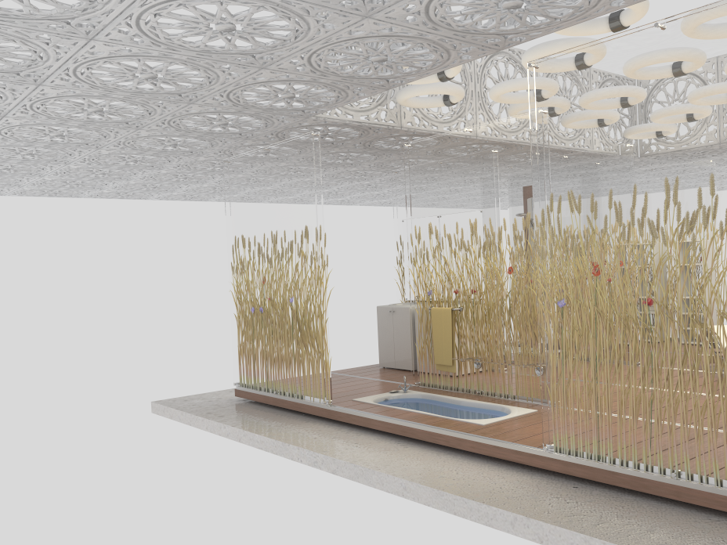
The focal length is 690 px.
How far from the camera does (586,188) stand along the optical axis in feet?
14.2

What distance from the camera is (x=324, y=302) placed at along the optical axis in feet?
21.8

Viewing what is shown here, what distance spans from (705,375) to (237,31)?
3.42 m

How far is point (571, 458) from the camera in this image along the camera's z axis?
14.8ft

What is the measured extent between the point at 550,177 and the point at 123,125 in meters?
4.32

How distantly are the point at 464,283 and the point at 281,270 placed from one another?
1849 millimetres

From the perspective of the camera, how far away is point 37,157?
8.33 metres

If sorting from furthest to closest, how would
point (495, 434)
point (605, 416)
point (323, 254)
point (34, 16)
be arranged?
point (323, 254)
point (495, 434)
point (605, 416)
point (34, 16)

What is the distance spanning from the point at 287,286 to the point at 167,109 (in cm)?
204

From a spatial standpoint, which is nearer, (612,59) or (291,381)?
(612,59)

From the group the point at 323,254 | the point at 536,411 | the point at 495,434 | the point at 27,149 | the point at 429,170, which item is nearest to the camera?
the point at 495,434

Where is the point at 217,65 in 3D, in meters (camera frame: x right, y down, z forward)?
(-1.05, -1.49, 5.01)

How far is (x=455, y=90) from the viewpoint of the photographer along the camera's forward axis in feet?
22.9

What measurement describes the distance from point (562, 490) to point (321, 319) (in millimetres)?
2935

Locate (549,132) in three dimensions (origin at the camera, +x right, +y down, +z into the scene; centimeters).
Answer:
(121, -91, 452)

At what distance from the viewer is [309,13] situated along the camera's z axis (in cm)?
410

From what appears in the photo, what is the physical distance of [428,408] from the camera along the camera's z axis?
6469 millimetres

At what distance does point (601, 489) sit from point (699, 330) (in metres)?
1.22

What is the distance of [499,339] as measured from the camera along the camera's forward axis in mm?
6514

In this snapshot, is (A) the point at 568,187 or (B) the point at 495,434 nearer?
(A) the point at 568,187

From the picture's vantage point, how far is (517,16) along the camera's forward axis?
4313 millimetres

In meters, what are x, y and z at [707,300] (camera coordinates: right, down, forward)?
(1.87, 0.15, 3.76)

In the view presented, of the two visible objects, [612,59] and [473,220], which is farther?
[473,220]
